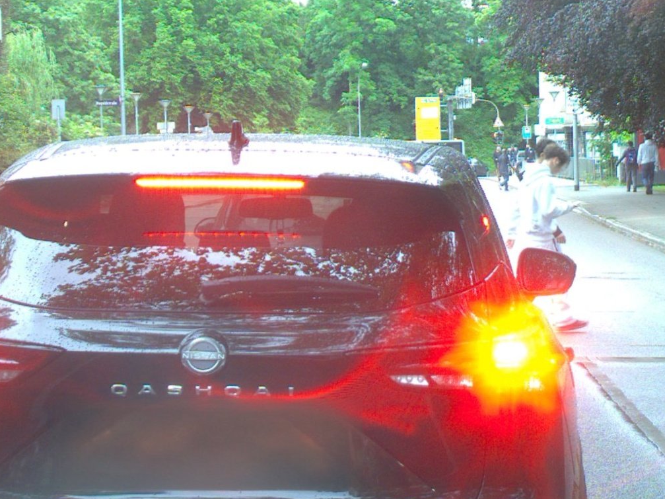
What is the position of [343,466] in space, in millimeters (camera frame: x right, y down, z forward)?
(26, 487, 5130)

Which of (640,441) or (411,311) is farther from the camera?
(640,441)

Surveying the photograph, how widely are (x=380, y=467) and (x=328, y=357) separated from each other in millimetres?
285

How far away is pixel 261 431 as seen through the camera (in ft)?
16.9

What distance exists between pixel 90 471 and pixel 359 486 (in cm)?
62

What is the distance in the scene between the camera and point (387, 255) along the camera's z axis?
5474mm

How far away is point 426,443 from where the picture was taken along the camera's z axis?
515 centimetres

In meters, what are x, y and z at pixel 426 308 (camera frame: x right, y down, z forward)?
(0.21, 0.13, 5.15)

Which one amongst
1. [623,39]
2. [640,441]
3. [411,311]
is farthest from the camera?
[623,39]

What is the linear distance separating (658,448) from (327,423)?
24.5ft

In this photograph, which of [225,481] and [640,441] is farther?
[640,441]

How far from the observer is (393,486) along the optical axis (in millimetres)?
5144

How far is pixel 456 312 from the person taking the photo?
5333 mm

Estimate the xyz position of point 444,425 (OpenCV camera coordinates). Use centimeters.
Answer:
(25, 40, 513)

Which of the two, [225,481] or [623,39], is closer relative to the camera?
[225,481]

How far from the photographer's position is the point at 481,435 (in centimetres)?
517

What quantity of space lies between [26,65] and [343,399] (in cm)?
7120

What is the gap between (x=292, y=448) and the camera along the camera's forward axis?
5176 mm

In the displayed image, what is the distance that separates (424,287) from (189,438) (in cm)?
65

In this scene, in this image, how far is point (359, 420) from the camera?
515cm

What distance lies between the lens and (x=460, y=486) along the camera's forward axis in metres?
5.13

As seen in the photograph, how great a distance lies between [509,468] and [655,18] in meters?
46.4

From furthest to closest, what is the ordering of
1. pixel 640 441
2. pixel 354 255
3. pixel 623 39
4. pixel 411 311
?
1. pixel 623 39
2. pixel 640 441
3. pixel 354 255
4. pixel 411 311
